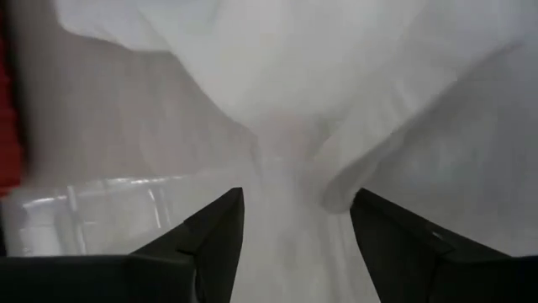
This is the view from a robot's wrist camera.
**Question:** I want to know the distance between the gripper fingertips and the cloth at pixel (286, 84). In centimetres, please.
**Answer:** Around 6.6 centimetres to the cloth at pixel (286, 84).

